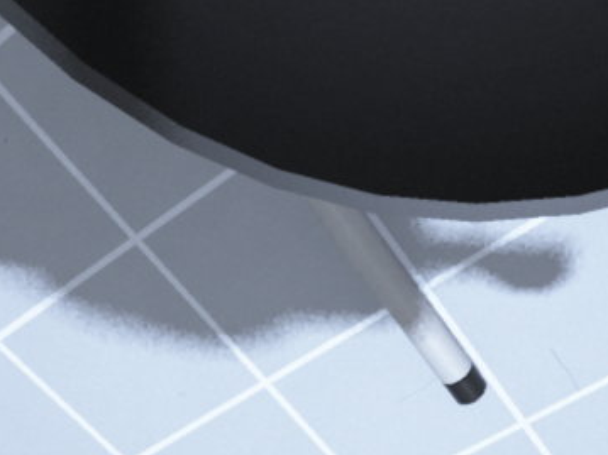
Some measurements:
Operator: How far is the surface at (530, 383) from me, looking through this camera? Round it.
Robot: 18 centimeters.
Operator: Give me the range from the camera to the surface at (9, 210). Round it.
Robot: It's roughly 18 centimeters from the lens.
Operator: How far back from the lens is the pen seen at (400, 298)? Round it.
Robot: The depth is 17 centimeters.
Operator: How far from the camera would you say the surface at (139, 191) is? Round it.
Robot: 17 centimeters from the camera.
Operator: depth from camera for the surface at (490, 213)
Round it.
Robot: Around 10 centimeters.
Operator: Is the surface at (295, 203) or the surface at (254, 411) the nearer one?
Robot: the surface at (295, 203)
